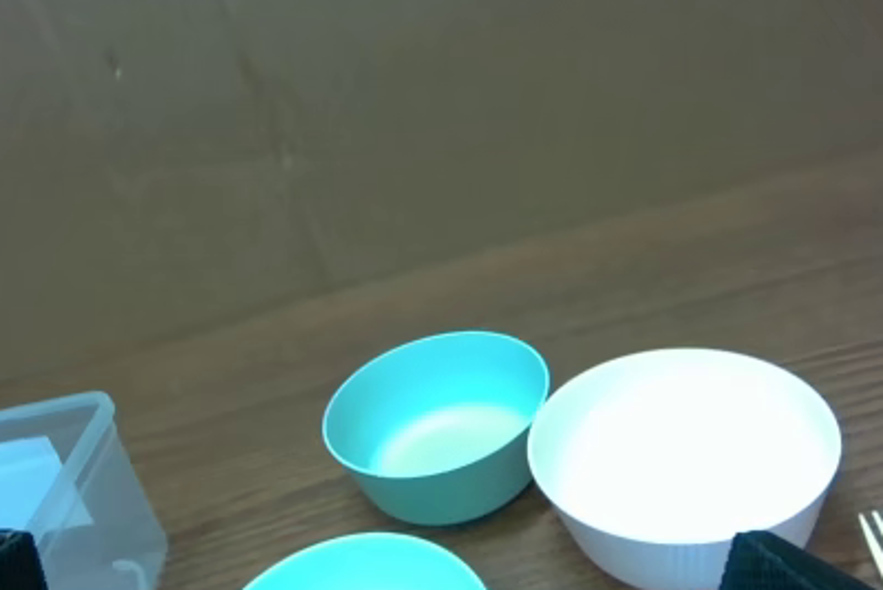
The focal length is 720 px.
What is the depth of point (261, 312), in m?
0.651
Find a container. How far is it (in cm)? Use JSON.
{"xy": [27, 467], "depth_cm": 39.1}
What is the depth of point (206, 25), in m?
0.541
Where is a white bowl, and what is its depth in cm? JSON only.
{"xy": [683, 438], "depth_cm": 33.1}
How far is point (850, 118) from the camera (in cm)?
56.5
